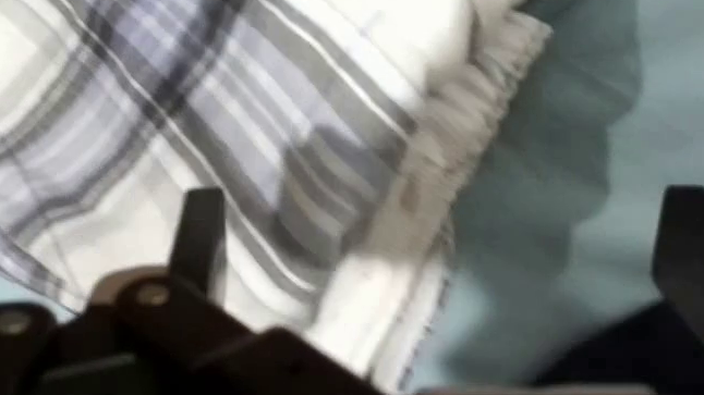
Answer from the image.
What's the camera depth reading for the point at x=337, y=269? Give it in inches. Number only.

9.1

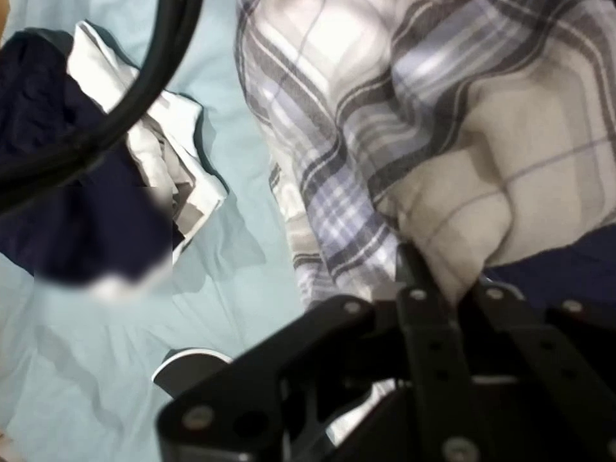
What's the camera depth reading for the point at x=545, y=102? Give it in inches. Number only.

5.1

